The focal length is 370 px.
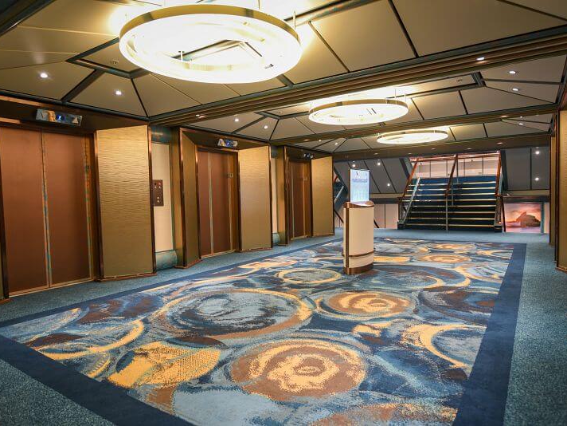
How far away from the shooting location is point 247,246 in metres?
9.62

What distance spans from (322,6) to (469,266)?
17.7 feet

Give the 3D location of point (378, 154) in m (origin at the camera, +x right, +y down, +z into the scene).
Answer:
(3.28, -2.02, 12.81)

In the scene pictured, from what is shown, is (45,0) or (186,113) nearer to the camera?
(45,0)

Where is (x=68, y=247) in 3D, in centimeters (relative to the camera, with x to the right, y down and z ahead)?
(-366, 59, 632)

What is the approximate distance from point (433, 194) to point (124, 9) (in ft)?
47.1

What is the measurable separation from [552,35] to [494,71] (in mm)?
1722

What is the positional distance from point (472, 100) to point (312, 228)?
6.70 metres

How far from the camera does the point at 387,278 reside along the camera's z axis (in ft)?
19.9

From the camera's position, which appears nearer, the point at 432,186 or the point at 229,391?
the point at 229,391

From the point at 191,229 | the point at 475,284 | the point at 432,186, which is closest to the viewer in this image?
the point at 475,284

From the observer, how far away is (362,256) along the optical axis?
652 centimetres

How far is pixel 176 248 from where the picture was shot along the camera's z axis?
769cm

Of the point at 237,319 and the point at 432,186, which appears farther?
the point at 432,186

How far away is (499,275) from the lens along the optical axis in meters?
6.05

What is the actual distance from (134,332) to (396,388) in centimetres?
268

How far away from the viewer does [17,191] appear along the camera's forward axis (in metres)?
5.65

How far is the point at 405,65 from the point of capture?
4516 mm

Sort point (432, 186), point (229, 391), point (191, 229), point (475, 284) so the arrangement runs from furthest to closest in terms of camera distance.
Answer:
point (432, 186) → point (191, 229) → point (475, 284) → point (229, 391)

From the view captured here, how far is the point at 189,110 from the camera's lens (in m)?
6.45

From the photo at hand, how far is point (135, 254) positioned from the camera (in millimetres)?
6768

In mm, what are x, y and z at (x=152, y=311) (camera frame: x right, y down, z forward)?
(-1621, 1217, 4601)

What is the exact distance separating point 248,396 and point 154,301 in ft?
9.50
